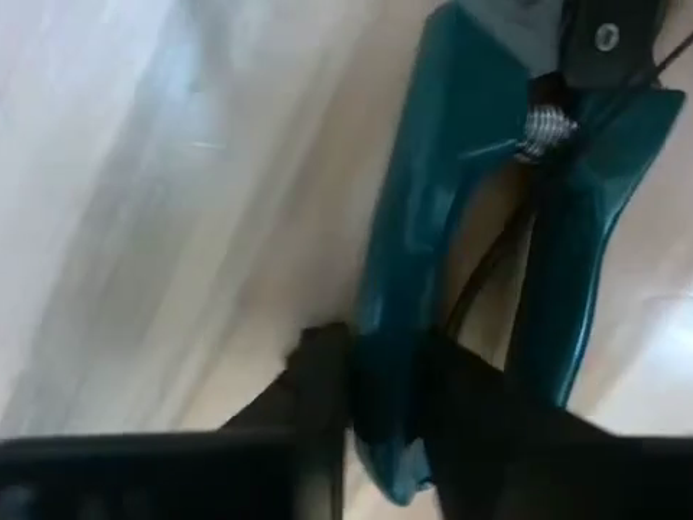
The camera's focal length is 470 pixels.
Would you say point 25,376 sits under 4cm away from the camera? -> No.
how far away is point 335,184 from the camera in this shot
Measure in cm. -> Estimated at 9.4cm.
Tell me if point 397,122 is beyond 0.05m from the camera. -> Yes.
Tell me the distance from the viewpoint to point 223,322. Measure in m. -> About 0.101m from the camera.
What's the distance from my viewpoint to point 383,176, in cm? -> Somewhere near 9.5cm.
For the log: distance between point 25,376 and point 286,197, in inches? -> They're about 2.7in apart.
